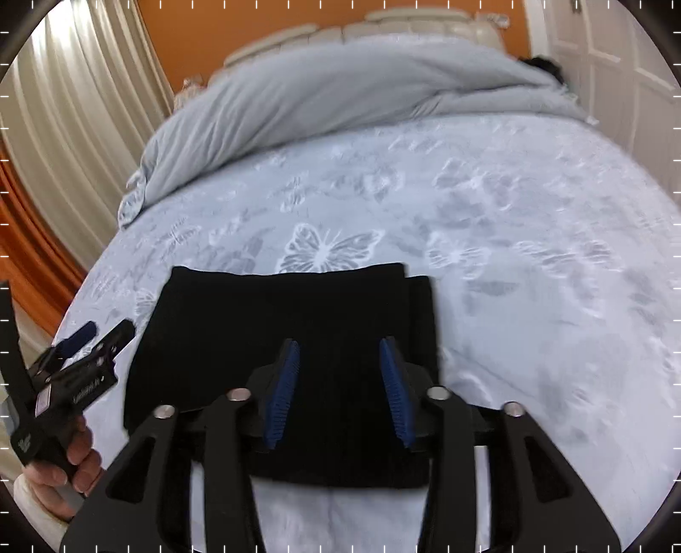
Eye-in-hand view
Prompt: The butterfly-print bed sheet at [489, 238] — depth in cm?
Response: Approx. 27.1cm.

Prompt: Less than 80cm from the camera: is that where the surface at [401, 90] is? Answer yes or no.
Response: Yes.

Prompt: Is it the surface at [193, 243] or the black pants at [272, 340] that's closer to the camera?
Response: The black pants at [272, 340].

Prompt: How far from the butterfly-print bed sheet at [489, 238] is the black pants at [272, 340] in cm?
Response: Approx. 25.8cm.

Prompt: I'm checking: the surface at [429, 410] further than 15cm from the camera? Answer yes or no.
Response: No.

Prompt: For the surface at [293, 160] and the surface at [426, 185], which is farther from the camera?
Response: The surface at [293, 160].

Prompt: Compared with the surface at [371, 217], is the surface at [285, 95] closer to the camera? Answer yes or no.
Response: No.

